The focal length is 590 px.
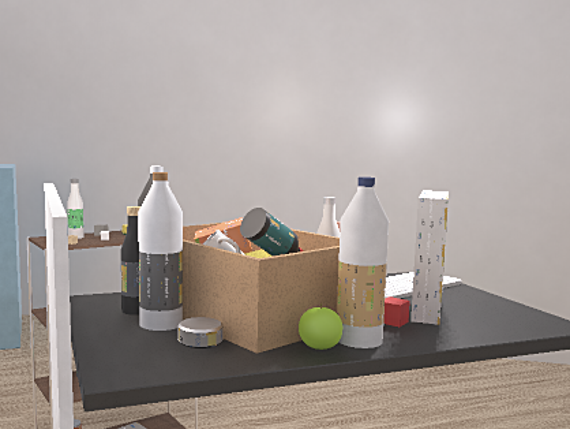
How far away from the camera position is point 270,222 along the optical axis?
121.0 centimetres

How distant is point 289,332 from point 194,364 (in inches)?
8.00

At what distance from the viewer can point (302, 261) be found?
1113mm

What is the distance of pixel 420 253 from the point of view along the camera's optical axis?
1260 mm

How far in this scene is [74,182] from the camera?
2.23 metres

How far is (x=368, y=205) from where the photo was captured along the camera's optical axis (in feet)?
3.58

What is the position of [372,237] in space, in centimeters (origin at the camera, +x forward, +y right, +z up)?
(108.3, 15.6, -4.1)

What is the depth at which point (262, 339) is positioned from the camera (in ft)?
3.49

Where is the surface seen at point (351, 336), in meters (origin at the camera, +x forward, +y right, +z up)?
(1.110, 0.122, -0.227)

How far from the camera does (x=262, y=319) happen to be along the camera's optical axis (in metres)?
1.06

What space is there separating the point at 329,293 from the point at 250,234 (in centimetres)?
19.7

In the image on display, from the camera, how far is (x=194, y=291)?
3.888 feet

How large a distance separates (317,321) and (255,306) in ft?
0.37

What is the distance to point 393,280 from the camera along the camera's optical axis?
62.00 inches

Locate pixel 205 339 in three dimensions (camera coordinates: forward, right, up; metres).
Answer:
(1.065, -0.145, -0.228)

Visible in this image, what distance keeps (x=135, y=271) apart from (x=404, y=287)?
2.202ft
